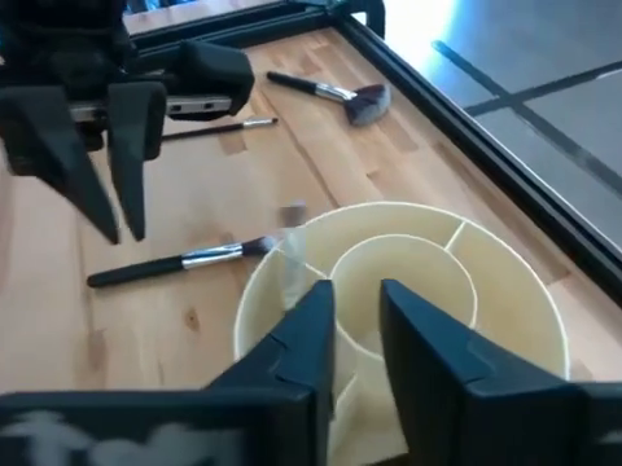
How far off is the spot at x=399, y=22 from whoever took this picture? 2.36 m.
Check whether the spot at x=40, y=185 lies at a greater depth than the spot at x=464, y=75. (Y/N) N.
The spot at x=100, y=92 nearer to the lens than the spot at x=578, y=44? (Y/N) Y.
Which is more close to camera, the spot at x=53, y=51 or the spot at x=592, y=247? The spot at x=53, y=51.
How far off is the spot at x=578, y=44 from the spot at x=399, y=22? 0.94 m.
